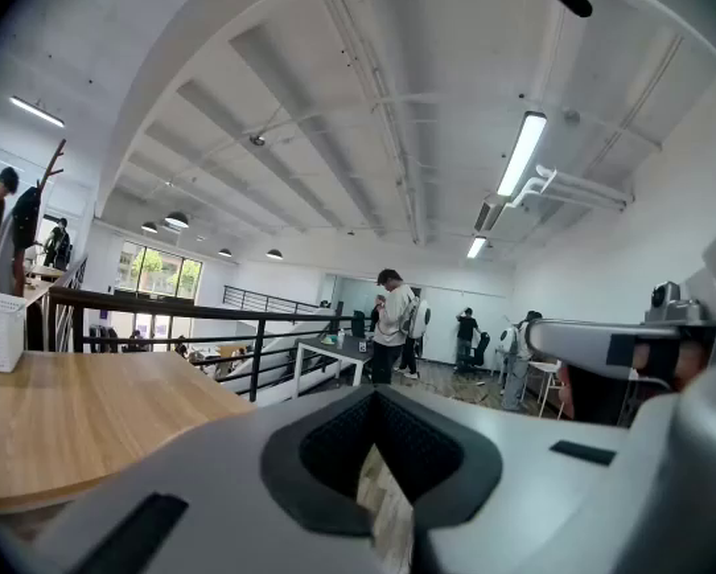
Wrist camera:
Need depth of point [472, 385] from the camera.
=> Measured from the camera, point [472, 385] is 3393 mm away.
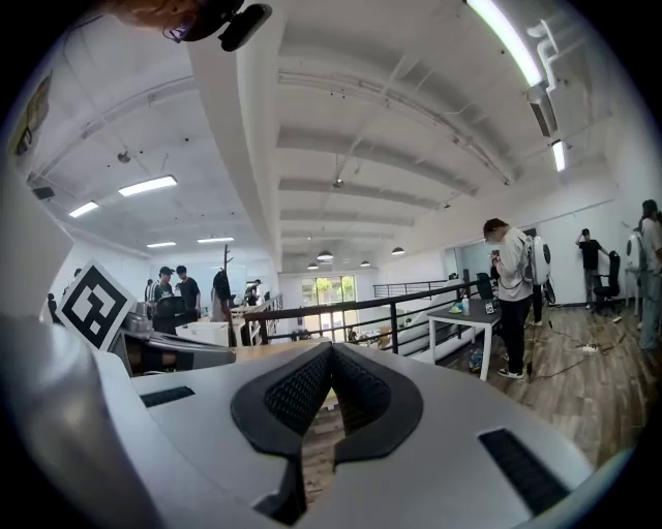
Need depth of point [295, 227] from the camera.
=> Measured from the camera, point [295, 227] is 5247 mm away.
